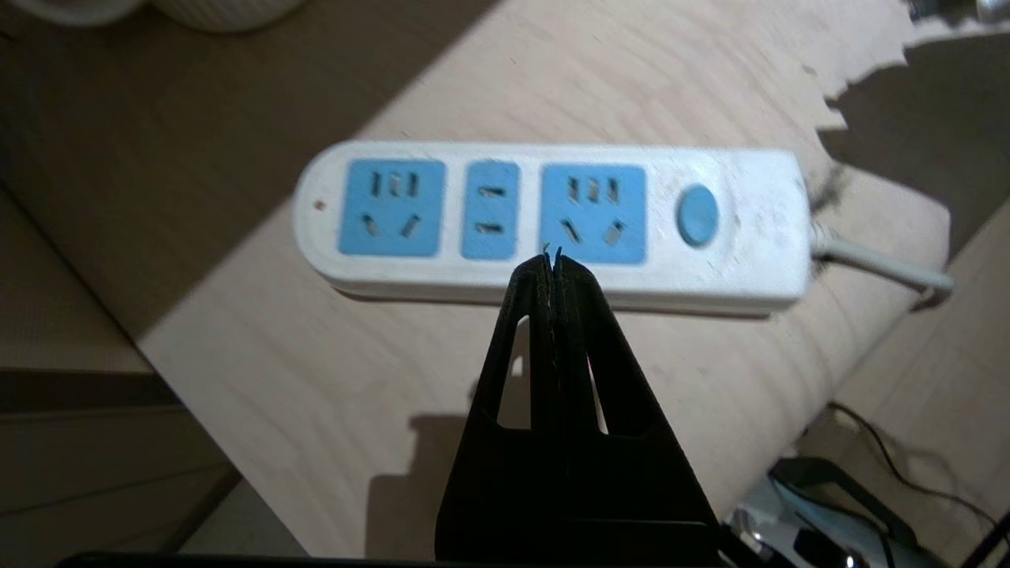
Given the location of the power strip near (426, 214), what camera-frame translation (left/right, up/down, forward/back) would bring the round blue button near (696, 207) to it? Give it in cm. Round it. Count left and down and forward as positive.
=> 9, 0, 1
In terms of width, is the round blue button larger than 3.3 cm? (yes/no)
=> no
